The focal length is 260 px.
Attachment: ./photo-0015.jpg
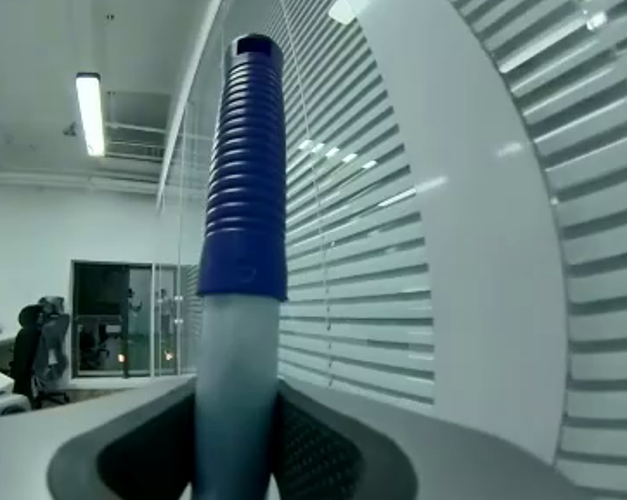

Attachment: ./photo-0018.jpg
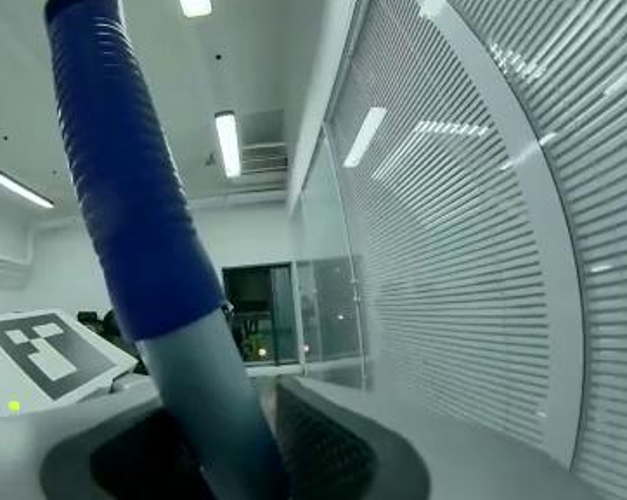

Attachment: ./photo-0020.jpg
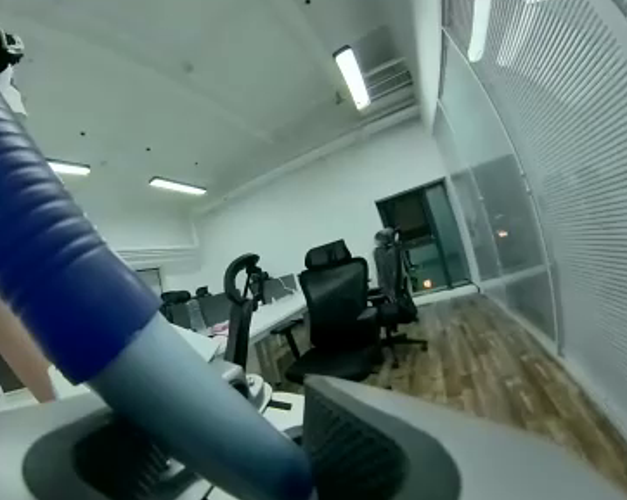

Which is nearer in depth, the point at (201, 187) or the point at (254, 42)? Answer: point at (254, 42)
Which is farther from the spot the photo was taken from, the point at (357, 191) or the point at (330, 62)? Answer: point at (357, 191)
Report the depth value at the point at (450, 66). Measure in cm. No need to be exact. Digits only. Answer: 201
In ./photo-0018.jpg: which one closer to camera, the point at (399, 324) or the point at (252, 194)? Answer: point at (399, 324)
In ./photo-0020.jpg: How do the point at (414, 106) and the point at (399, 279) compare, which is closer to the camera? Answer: point at (399, 279)
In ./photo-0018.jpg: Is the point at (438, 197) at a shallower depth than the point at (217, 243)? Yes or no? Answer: Yes.
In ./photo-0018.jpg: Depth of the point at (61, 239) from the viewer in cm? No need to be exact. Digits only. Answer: 324
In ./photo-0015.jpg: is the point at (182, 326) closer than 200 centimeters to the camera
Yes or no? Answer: Yes.
